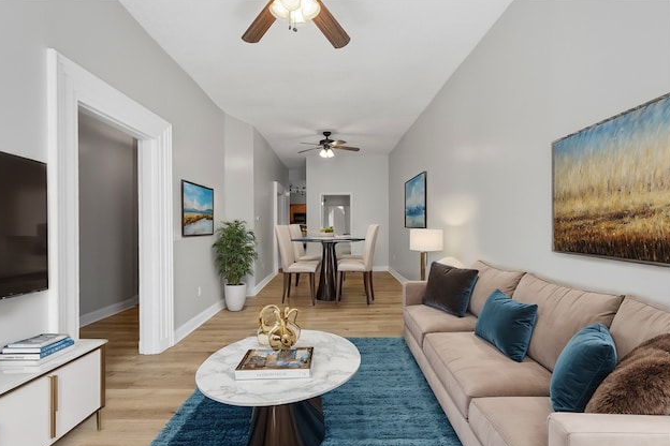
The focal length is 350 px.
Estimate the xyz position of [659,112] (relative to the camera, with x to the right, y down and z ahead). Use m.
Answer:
(1.32, -0.45, 1.44)

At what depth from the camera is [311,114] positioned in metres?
5.13

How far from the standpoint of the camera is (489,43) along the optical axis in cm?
297

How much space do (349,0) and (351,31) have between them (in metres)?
0.39

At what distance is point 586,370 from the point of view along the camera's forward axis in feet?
4.09

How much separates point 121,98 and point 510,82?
2.96 meters

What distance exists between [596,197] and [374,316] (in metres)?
2.97

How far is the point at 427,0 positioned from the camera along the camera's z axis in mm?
2544

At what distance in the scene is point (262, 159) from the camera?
640cm

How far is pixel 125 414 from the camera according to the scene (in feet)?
7.05

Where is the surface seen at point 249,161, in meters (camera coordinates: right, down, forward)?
(-1.38, -0.99, 5.61)

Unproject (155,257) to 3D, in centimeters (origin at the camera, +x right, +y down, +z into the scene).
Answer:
(-166, 32, 320)

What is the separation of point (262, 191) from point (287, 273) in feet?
6.55

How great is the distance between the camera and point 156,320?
3.18 metres

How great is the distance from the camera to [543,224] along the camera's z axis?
2.30 meters

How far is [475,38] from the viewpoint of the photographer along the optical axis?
121 inches

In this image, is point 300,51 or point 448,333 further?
point 300,51

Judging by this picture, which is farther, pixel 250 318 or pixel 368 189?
pixel 368 189

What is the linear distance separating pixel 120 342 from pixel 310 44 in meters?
3.44

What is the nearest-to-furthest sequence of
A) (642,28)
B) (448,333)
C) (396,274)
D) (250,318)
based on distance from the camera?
(642,28)
(448,333)
(250,318)
(396,274)

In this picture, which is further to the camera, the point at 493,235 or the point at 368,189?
the point at 368,189

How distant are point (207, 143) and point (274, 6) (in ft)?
8.57

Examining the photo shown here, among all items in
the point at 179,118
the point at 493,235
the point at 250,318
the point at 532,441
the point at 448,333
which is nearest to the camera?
the point at 532,441
